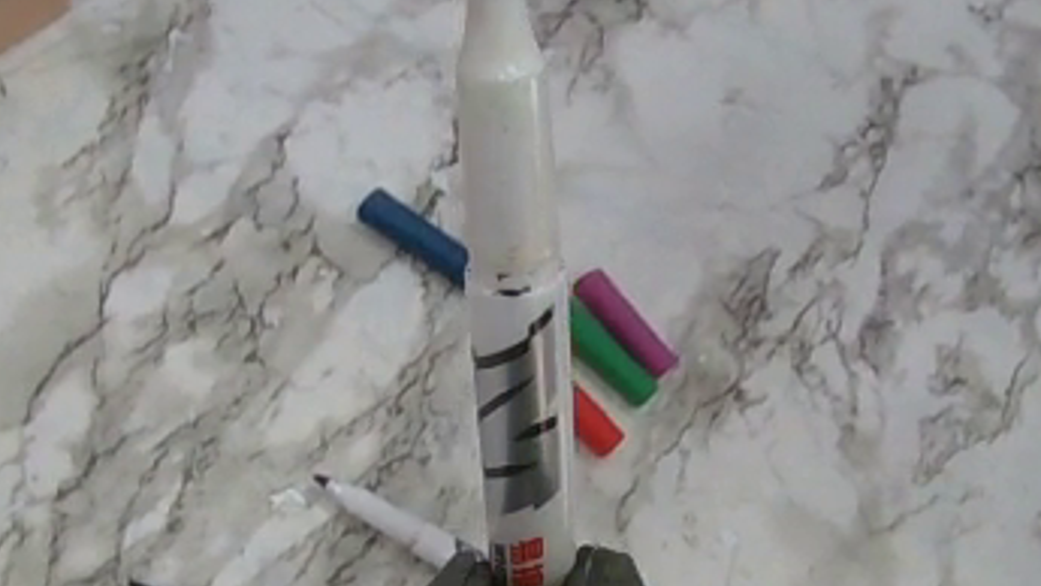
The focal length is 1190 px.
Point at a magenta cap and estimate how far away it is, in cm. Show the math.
Position in the image: (601, 297)
Edges: (583, 276), (668, 370)
Apparent span = √((668 - 583)² + (370 - 276)²) = 127 px
Real span ≈ 4.1 cm
Distance = focal length × real span / apparent span = 1190 × 4.1 / 127 = 38.4 cm
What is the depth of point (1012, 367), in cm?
47.6
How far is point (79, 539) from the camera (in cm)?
29.8
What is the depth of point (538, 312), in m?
0.12
